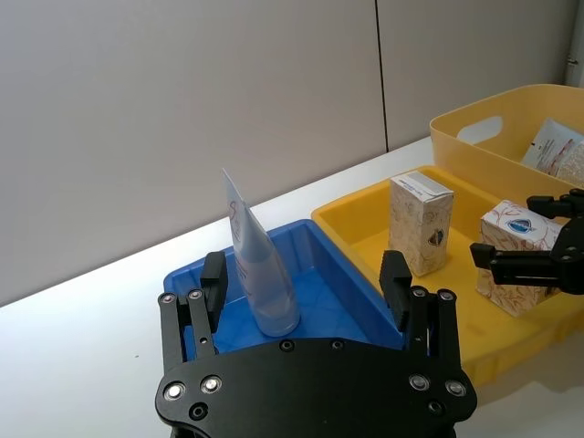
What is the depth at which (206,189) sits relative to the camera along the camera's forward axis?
535 mm

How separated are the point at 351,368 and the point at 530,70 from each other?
0.86m

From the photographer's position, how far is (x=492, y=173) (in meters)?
0.37

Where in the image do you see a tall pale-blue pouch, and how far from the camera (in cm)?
(256, 266), 27.7 cm

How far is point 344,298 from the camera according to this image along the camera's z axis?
349mm

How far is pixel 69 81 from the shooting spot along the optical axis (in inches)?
15.44

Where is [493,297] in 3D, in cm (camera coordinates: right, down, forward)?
(19.6, 7.5, 34.7)

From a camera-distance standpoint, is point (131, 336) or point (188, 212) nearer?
point (131, 336)

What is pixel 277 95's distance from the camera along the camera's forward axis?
1.667 ft

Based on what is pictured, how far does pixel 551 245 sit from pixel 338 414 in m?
0.25

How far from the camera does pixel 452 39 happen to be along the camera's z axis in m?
0.60

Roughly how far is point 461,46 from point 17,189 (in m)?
0.71

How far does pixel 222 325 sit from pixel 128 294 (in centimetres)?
14.3

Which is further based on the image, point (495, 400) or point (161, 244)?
point (161, 244)

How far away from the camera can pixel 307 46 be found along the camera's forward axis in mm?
490

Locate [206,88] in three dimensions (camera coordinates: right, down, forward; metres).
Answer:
(-0.109, -0.169, 0.461)

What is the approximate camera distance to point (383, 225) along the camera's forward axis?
47.1 centimetres

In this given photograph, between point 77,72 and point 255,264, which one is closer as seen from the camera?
point 255,264
